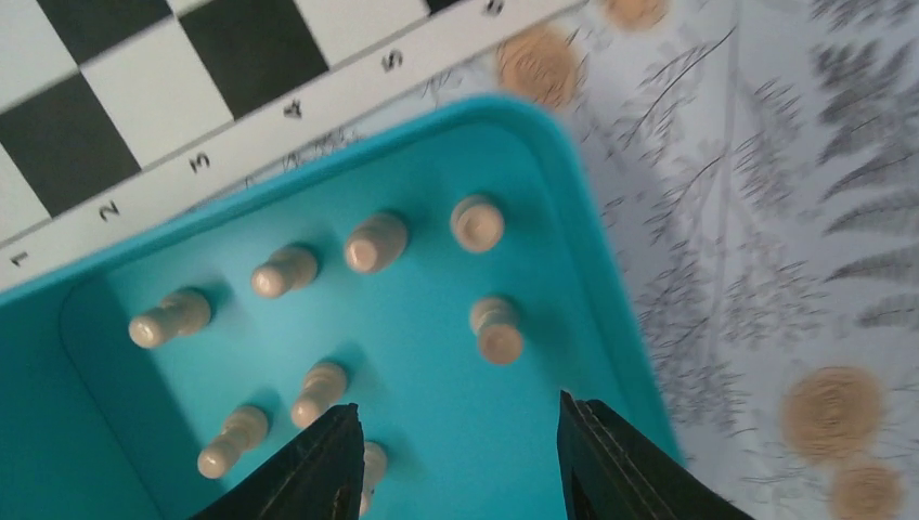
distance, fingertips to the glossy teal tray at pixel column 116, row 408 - 15.4cm.
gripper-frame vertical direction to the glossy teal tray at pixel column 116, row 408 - Down.
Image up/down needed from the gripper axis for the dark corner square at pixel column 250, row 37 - Up.
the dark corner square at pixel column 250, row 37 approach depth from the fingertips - 9.5cm.
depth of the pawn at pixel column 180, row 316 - 15.2cm.
